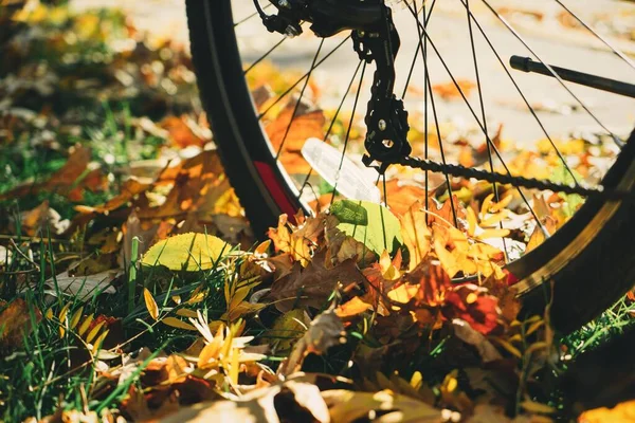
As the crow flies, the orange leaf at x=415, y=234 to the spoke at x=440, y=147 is nine centimetres.
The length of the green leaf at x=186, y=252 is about nine centimetres.
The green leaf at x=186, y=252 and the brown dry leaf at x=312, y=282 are fourteen centimetres apart.
